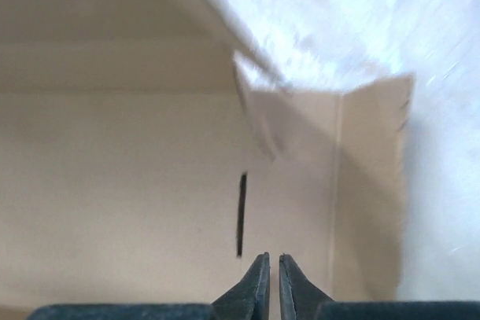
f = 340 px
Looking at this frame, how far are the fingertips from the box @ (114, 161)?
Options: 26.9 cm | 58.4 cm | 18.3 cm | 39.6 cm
18.3 cm

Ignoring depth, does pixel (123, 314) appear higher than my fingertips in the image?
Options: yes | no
no

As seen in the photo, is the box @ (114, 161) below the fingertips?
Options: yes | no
no

